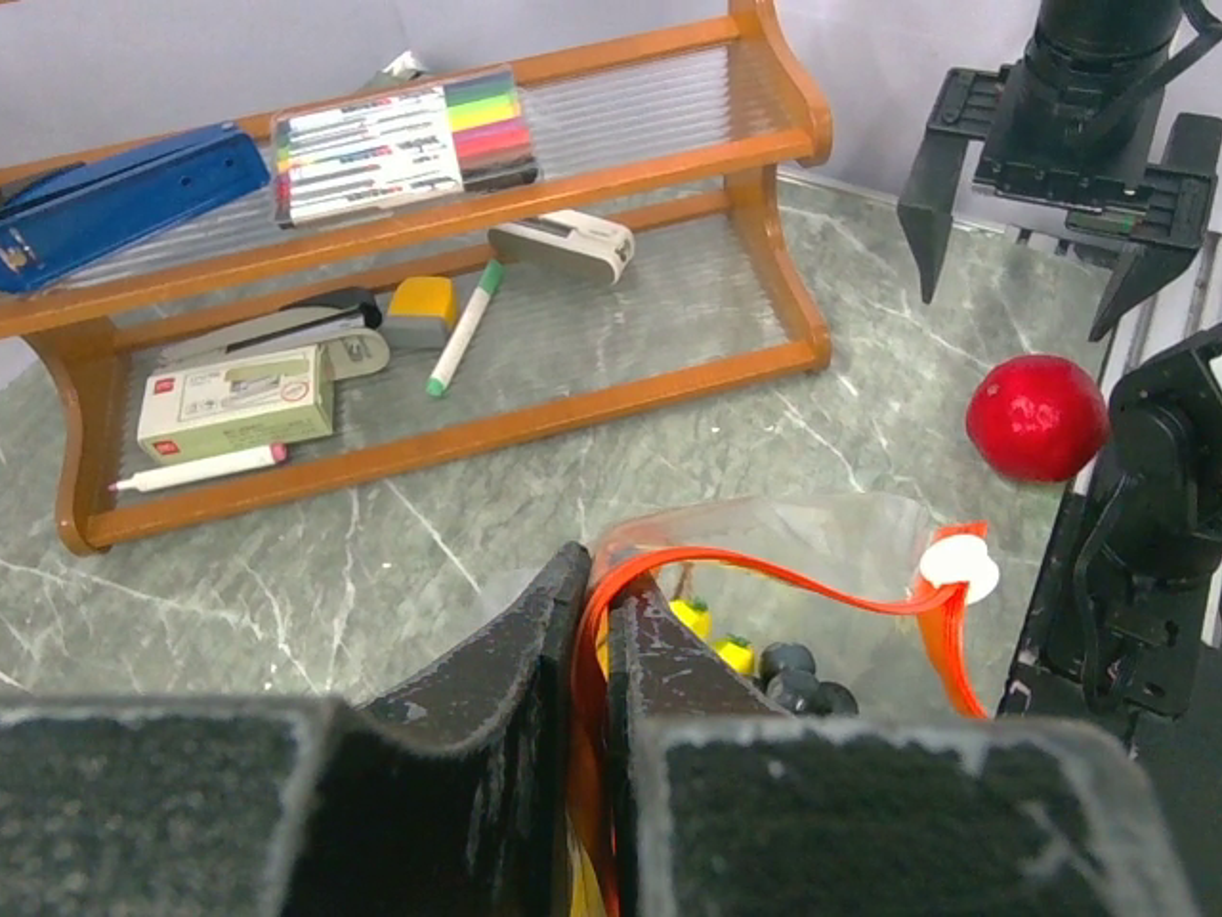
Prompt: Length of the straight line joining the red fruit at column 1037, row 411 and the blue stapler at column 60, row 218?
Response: Between the red fruit at column 1037, row 411 and the blue stapler at column 60, row 218, the distance is 53.8 cm.

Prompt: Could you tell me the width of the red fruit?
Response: A grasp on the red fruit requires a jaw opening of about 7.2 cm.

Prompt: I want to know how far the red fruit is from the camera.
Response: The range from the camera to the red fruit is 46.2 cm.

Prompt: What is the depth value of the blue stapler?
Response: The z-distance from the camera to the blue stapler is 42.8 cm.

